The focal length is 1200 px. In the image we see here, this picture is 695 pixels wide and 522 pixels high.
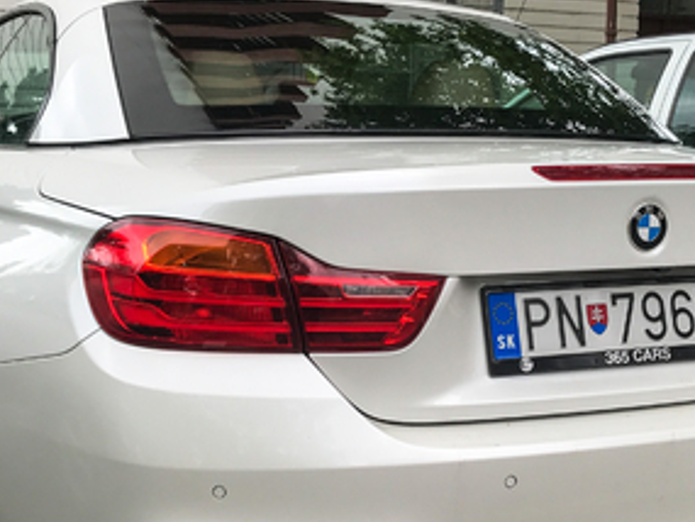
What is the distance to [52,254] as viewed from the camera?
2133mm

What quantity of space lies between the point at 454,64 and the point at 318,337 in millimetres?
1274

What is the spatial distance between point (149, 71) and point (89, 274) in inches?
28.6

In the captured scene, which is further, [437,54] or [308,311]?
[437,54]

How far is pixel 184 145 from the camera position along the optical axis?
7.74 feet

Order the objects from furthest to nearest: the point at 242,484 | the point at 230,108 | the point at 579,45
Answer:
the point at 579,45, the point at 230,108, the point at 242,484

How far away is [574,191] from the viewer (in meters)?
2.01

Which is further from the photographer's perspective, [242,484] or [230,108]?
[230,108]

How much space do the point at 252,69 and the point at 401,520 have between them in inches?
47.2

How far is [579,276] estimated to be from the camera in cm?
204

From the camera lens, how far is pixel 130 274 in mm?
1928

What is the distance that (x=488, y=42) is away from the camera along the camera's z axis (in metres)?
3.18

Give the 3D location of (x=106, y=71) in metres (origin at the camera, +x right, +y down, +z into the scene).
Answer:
(-0.51, -0.40, 2.57)

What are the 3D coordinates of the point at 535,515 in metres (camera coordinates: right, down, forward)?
(0.30, 0.41, 1.91)

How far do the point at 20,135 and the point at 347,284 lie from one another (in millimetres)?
1189

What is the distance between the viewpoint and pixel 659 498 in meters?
1.99

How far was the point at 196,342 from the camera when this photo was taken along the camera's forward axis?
189cm

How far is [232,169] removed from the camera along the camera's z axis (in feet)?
6.84

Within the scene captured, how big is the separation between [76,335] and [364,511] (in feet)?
1.81

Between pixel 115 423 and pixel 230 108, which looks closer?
pixel 115 423

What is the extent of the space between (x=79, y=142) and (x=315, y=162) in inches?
23.7

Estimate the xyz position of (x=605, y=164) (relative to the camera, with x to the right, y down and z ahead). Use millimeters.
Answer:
(470, -175, 2148)

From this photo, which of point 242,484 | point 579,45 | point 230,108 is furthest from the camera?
point 579,45
